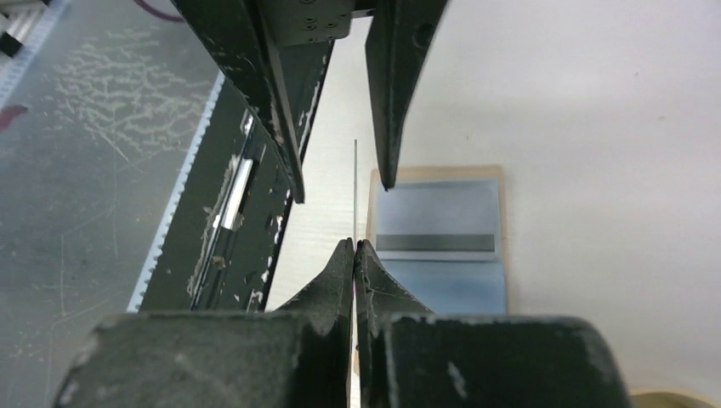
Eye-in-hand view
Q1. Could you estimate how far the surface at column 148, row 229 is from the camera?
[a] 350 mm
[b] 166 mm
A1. [a] 350 mm

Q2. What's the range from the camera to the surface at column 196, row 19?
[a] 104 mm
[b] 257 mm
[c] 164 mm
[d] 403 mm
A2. [a] 104 mm

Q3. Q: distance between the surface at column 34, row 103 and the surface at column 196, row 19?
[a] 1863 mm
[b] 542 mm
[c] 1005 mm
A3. [b] 542 mm

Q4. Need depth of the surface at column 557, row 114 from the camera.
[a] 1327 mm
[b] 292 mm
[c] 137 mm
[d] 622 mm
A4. [b] 292 mm

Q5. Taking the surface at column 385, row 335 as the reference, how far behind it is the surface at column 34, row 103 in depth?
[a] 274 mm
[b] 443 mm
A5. [b] 443 mm

